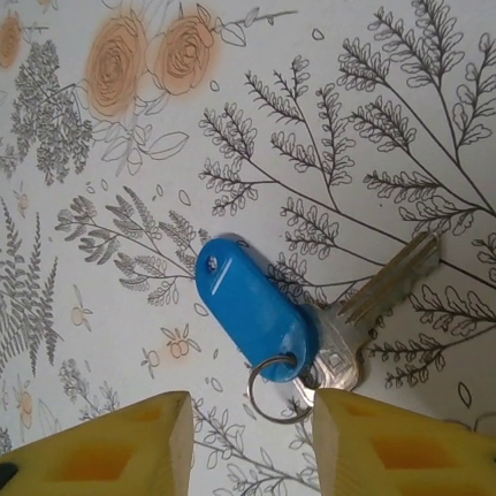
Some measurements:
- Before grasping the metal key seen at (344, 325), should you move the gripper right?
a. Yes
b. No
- a
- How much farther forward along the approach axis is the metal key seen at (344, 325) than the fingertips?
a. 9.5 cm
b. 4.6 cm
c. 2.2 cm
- c
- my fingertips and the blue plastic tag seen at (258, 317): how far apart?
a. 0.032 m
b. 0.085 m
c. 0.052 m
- a
